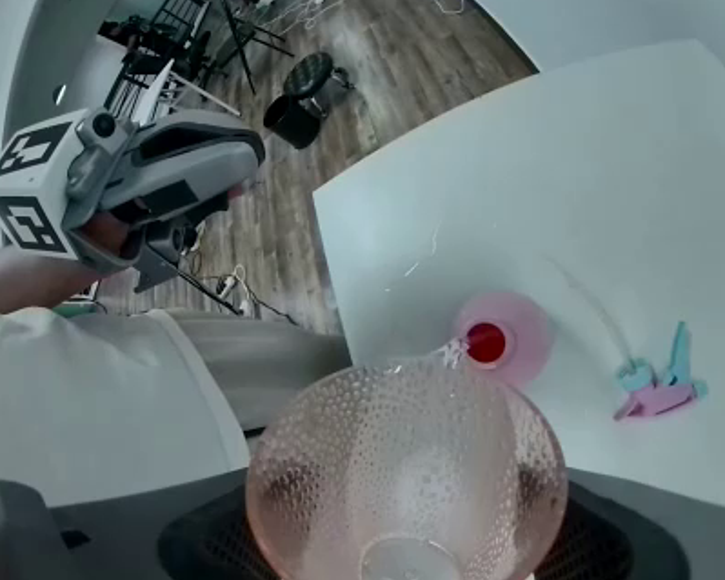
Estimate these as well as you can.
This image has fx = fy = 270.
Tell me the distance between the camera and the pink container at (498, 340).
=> approx. 123 mm
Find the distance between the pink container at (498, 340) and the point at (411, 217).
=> approx. 233 mm
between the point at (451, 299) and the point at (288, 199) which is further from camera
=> the point at (288, 199)
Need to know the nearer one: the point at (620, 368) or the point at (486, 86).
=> the point at (620, 368)
